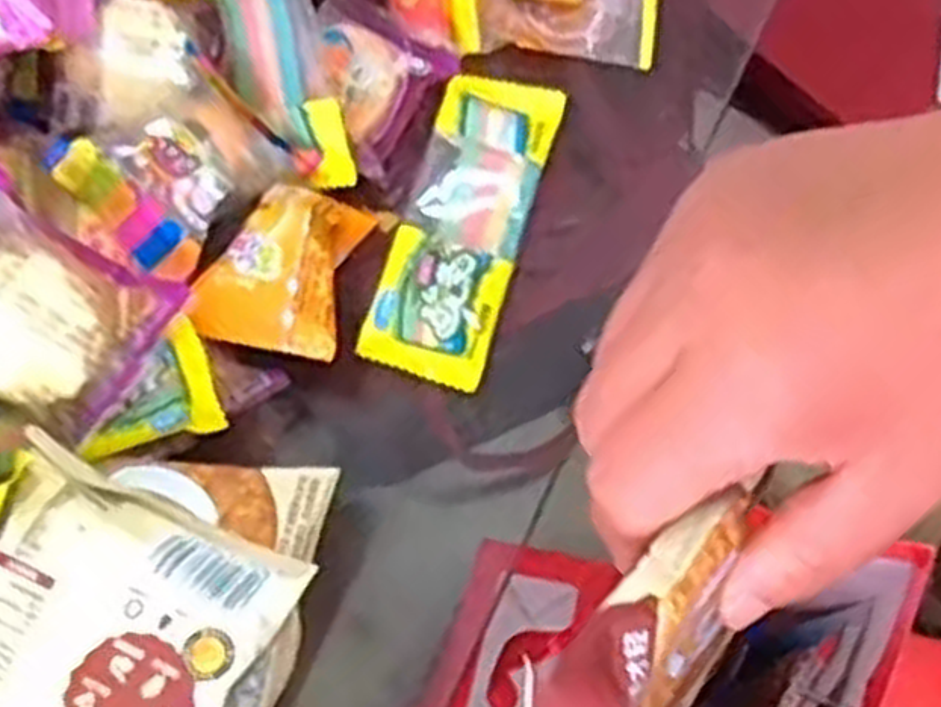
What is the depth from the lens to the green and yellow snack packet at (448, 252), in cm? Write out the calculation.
Edges: (507, 79), (415, 375)
Real size across the view: about 9.6 cm
Size in pixels = sqrt((507 - 415)^2 + (375 - 79)^2) = 310 px
Focal length: about 1160 px
Distance from the camera = focal length * real size / size in pixels = 1160 * 9.6 / 310 = 35.9 cm
